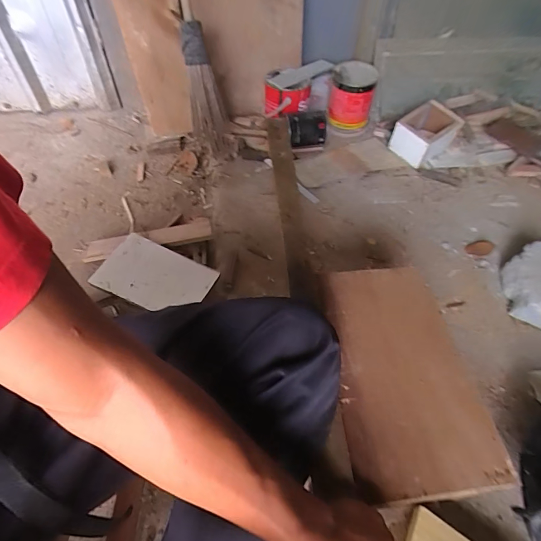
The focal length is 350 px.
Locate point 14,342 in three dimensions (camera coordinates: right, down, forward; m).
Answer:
(-0.139, 0.039, 0.190)

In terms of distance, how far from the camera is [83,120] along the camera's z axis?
1293 mm

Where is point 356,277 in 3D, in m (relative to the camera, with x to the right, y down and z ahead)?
(0.140, 0.012, 0.569)

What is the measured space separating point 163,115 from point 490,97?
1.135 metres

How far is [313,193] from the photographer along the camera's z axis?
3.420 feet

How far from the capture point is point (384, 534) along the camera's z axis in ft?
1.106

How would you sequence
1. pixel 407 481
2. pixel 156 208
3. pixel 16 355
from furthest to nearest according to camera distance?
pixel 156 208, pixel 407 481, pixel 16 355

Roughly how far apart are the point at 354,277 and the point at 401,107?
98.6cm

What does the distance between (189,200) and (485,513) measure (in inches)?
38.27

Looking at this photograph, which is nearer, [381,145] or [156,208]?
[156,208]

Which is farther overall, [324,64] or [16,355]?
[324,64]

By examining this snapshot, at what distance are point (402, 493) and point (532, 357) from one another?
0.526 m

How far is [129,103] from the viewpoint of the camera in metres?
1.274

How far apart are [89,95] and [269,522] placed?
4.811 ft

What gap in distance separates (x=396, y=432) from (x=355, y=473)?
7.9 cm

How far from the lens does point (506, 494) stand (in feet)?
1.914

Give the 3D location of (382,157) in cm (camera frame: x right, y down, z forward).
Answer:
(35.5, -35.6, 110.7)

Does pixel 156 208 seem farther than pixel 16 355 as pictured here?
Yes

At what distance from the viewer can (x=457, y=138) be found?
3.792 ft

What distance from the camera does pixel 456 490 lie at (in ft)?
1.295

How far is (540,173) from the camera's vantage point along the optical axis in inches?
42.25

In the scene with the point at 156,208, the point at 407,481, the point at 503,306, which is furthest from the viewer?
the point at 156,208

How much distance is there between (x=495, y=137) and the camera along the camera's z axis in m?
1.211
